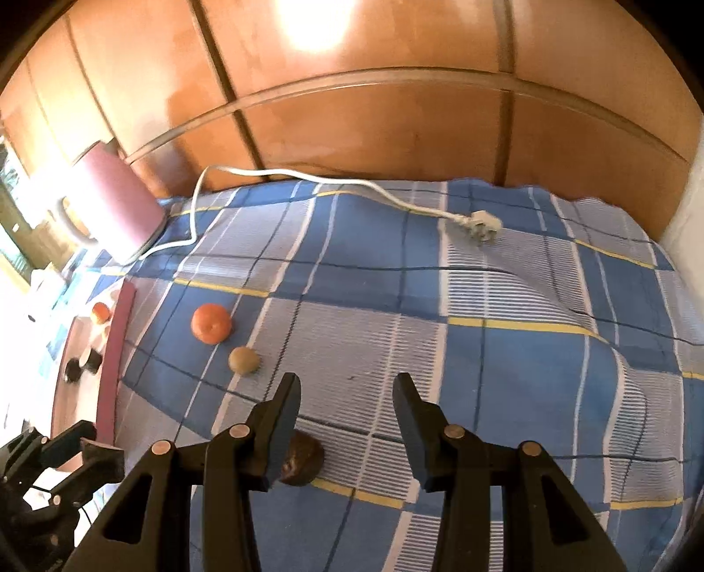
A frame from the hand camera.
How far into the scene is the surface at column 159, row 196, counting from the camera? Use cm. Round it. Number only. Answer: 52
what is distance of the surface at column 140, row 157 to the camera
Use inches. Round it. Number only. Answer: 17
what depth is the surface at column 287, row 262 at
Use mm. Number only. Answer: 299
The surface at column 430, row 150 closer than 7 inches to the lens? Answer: no
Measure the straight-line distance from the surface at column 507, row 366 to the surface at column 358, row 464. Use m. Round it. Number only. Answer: 0.14
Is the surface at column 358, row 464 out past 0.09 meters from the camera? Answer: yes
